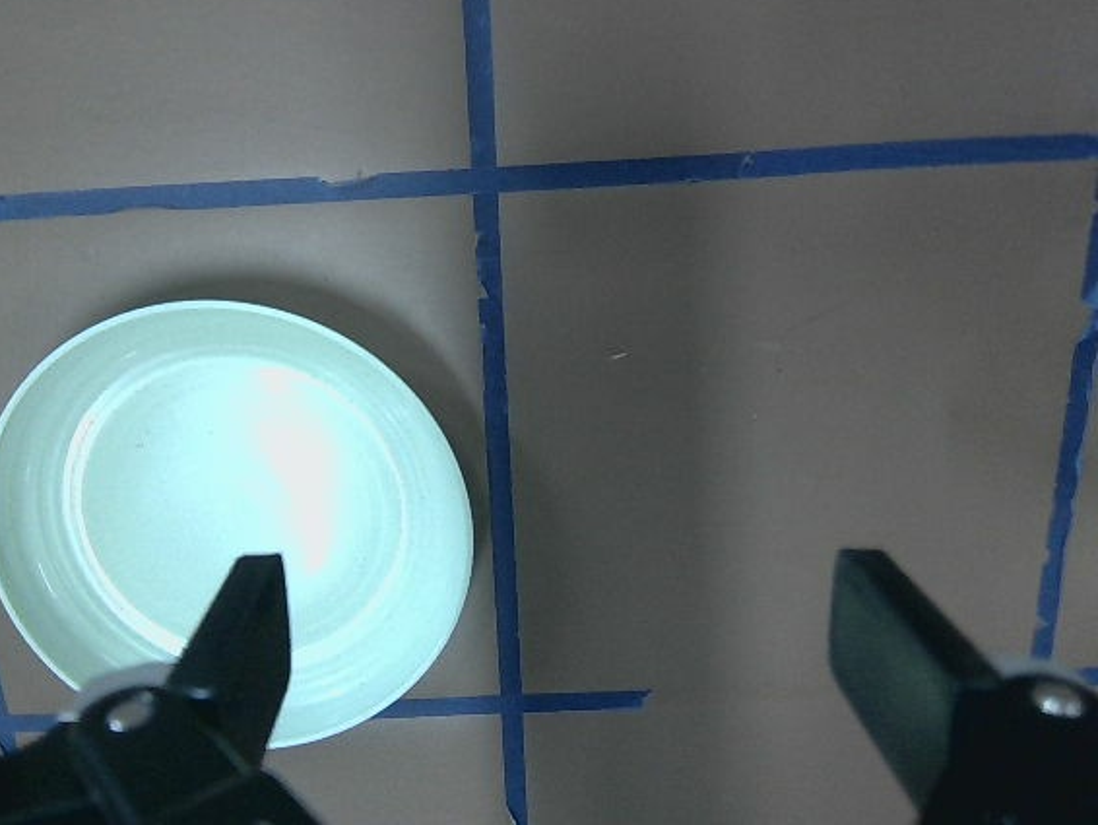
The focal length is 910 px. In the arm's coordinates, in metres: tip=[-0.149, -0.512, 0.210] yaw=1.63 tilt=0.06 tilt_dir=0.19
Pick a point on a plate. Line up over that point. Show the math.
Plate: pixel (194, 435)
Spot straight below the gripper: (528, 315)
Gap right in the image ≈ -0.138 m
Gap up in the image ≈ -0.046 m
Image right, in the arm's axes = (cos(yaw), sin(yaw)) = (cos(1.63), sin(1.63)) = (-0.059, 0.998)
Image up, in the arm's axes = (-sin(yaw), cos(yaw)) = (-0.998, -0.059)
Move = gap right × image right + gap up × image up = -0.138 × (-0.059, 0.998) + (-0.046) × (-0.998, -0.059) = (0.054, -0.135) m
Goal = tip + move = (-0.149, -0.512) + (0.054, -0.135) = (-0.095, -0.647) m
Length of the move = √(0.054² + (-0.135)²) = 0.145 m
Lined up to begin with (within 0.02 m)? 0.145 ≥ 0.02, so no
